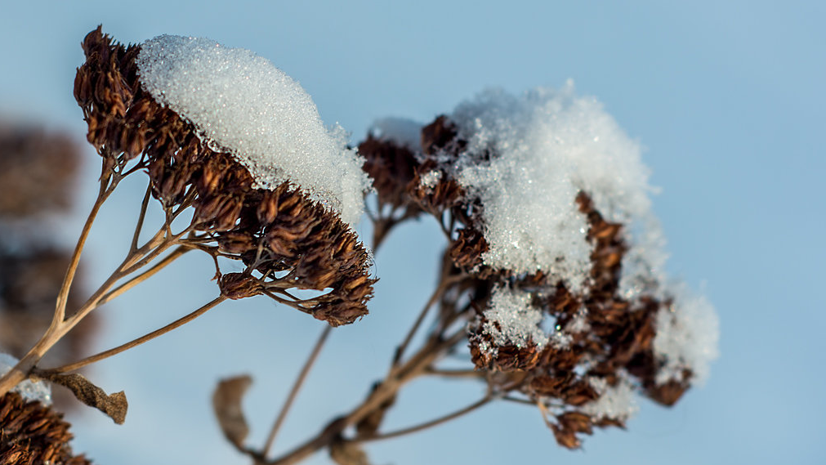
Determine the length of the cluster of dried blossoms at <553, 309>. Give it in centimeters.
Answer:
That's around 6.8 cm.
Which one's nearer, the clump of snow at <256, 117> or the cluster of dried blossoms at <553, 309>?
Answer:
the clump of snow
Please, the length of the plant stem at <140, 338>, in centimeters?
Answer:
Best guess, 2.7 cm.
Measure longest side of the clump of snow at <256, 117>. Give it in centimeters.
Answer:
It comes to about 3.8 cm.
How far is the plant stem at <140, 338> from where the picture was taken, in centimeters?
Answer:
Estimated at 13.2 cm.
